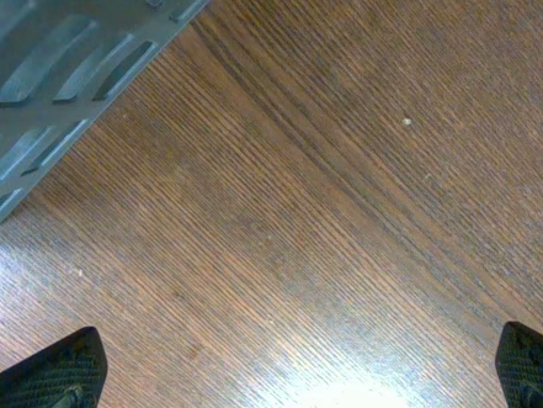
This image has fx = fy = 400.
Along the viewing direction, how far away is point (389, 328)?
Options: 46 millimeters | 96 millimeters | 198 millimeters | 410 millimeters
198 millimeters
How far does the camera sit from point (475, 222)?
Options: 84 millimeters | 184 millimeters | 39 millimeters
184 millimeters
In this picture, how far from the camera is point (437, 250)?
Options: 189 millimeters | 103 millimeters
189 millimeters
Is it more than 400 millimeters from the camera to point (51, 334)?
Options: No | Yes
No
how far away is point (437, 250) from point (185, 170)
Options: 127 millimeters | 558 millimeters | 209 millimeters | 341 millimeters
127 millimeters
